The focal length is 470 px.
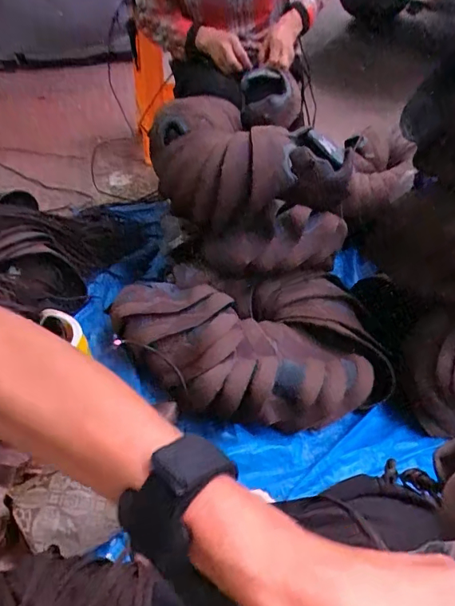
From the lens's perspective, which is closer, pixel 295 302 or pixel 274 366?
pixel 274 366

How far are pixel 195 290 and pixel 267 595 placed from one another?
725mm

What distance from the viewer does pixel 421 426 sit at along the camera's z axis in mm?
786

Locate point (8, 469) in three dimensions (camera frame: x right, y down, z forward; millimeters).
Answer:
(-366, 278, 781)

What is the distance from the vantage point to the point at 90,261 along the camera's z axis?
3.373 ft

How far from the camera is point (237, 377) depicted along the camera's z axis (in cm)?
76.1

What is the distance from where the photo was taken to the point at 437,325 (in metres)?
0.78

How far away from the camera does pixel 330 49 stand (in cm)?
122.6

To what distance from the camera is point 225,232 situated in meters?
1.01

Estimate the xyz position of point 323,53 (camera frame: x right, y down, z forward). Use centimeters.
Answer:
(25.3, -65.7, 123.4)

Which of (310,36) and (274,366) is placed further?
(310,36)

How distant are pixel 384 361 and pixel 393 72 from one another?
0.98 metres

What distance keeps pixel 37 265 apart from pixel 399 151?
41.56 inches

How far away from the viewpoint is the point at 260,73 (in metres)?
0.88

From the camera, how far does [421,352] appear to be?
31.18 inches

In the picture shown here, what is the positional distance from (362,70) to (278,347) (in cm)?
94.1

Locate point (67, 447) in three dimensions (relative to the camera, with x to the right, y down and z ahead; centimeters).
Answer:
(-7.0, 6.3, 20.5)

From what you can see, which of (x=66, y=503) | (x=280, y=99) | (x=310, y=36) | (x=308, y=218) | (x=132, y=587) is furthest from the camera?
(x=310, y=36)

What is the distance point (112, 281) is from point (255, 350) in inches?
17.03

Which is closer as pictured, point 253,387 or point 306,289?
point 253,387

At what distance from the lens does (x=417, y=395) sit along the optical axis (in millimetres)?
791

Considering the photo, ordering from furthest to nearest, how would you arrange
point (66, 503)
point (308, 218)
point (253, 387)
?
point (308, 218) > point (253, 387) > point (66, 503)

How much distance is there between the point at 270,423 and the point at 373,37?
1.09 metres
